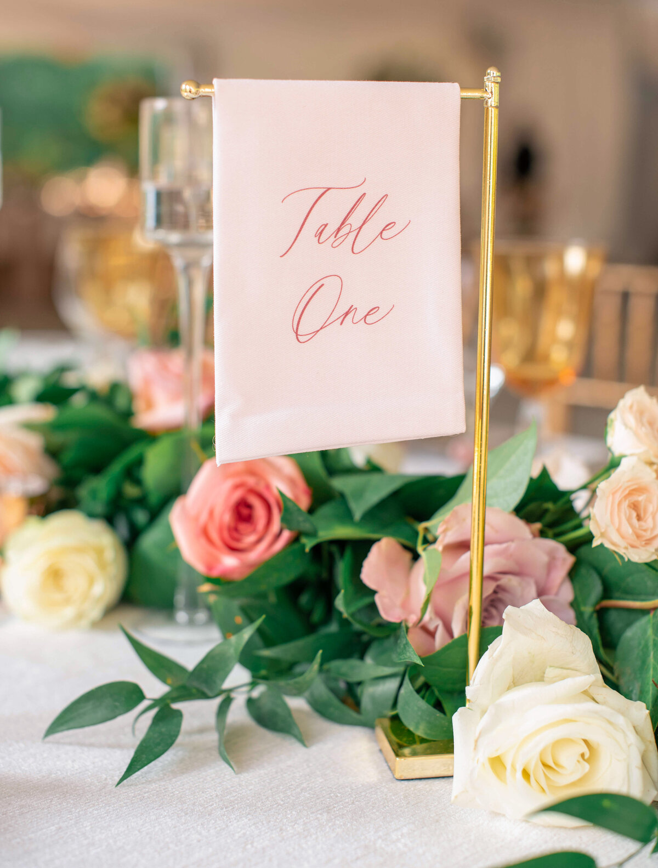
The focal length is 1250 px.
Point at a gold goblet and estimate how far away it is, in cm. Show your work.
Pixel: (543, 312)
Endpoints: (532, 397), (549, 245)
Size in pixels = √((549 − 532)² + (397 − 245)²) = 153 px
Physical size ≈ 9.8 cm
Depth = focal length × physical size / size in pixels = 1250 × 9.8 / 153 = 80.1 cm
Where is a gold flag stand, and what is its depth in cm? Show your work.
Pixel: (384, 733)
Endpoints: (446, 775), (462, 88)
Size in pixels = √((462 − 446)² + (775 − 88)²) = 687 px
Physical size ≈ 28.5 cm
Depth = focal length × physical size / size in pixels = 1250 × 28.5 / 687 = 51.9 cm
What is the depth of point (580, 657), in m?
0.497
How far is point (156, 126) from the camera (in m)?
0.647
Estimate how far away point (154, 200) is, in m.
0.641
